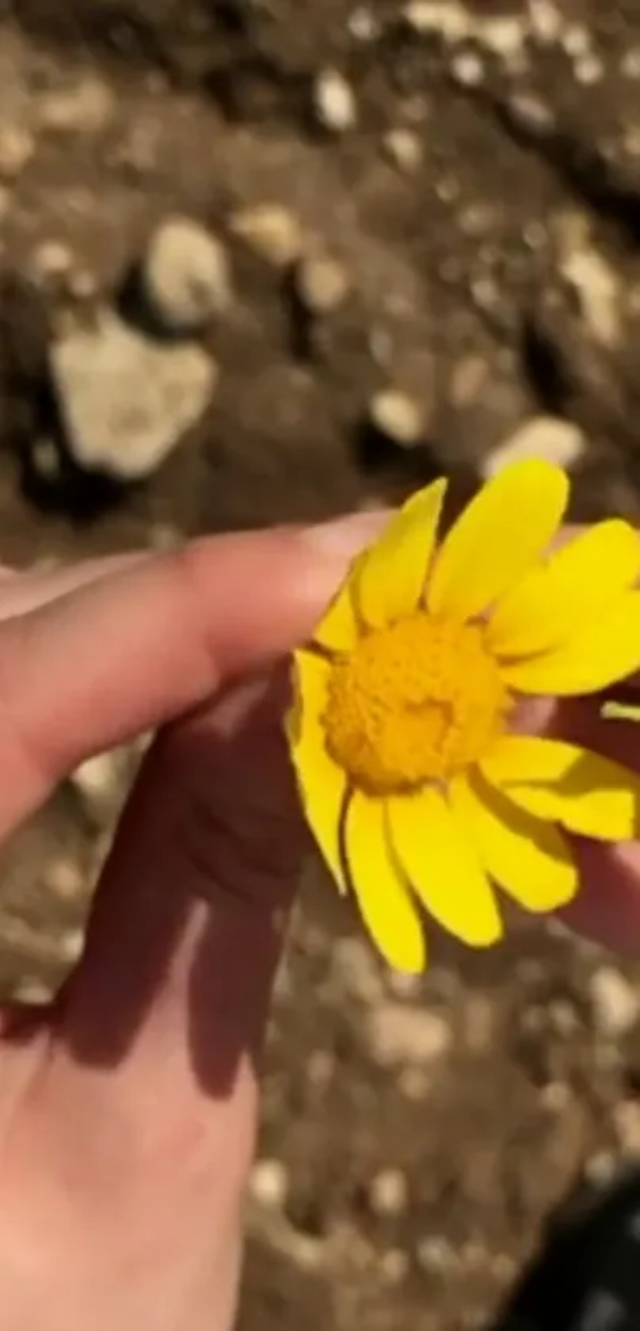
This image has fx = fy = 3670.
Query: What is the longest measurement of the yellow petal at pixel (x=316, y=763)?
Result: ~0.02m.
